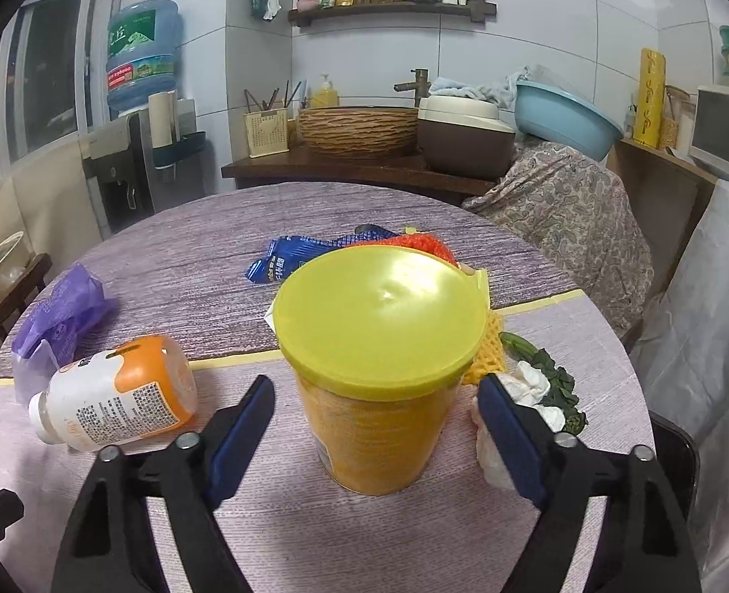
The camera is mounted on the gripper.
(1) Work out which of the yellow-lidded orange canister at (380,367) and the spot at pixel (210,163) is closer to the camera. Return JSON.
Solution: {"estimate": "yellow-lidded orange canister at (380,367)"}
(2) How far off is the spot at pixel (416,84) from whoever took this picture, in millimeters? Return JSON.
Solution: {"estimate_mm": 825}
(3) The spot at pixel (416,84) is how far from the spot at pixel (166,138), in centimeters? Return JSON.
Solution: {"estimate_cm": 79.3}
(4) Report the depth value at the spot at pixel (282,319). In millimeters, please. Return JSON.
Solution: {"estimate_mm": 91}
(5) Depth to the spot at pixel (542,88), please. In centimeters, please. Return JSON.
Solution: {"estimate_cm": 52.1}
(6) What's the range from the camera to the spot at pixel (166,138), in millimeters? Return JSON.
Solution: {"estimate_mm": 650}
